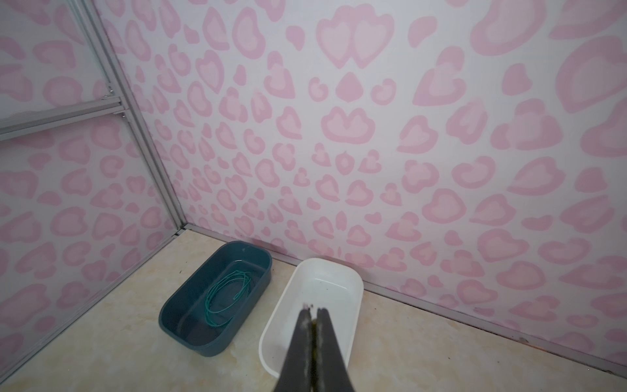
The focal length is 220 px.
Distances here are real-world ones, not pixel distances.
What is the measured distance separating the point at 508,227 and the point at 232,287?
23.91 inches

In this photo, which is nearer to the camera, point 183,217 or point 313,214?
point 313,214

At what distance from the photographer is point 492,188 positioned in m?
0.366

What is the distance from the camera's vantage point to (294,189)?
537 mm

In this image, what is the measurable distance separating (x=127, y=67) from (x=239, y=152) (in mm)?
343

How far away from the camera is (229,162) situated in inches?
22.75

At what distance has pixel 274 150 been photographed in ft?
1.651

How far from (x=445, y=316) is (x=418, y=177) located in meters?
0.322

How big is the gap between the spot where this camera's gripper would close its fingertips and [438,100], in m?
0.367

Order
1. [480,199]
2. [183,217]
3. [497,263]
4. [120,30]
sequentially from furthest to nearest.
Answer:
1. [183,217]
2. [120,30]
3. [497,263]
4. [480,199]

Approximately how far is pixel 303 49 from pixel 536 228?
1.595 ft

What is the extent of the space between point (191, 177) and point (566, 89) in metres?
0.800

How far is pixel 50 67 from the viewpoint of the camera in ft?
1.542

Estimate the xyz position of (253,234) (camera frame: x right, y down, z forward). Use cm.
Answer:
(-18.4, 11.0, 69.0)

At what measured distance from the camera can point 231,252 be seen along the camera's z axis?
61.2 cm

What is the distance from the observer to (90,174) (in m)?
0.563

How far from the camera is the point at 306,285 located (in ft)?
1.841

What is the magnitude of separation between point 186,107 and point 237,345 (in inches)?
20.76

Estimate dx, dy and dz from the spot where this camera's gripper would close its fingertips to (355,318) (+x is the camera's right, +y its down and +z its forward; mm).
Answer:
(88, 174, 342)

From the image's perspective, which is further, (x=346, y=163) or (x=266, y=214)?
(x=266, y=214)

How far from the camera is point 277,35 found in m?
0.385

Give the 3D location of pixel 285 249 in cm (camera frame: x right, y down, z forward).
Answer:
(-8.0, 14.9, 66.4)

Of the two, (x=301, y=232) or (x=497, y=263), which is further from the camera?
(x=301, y=232)

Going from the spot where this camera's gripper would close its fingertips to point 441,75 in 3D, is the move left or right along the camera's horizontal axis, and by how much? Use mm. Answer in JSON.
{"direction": "right", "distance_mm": 192}

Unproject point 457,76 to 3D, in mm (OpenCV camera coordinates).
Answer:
(210, -163, 316)

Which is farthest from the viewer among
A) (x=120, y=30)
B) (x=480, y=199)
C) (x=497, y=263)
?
(x=120, y=30)

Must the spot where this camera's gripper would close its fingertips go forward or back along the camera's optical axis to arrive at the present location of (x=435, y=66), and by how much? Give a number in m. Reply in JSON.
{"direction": "forward", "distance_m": 0.227}
